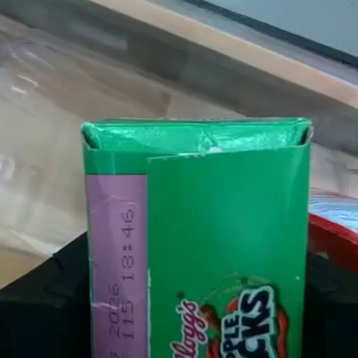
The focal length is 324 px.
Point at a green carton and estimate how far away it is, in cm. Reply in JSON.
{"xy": [196, 239], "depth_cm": 5.9}
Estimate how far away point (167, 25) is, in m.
0.173
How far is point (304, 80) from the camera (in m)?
0.178
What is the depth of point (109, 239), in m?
0.061
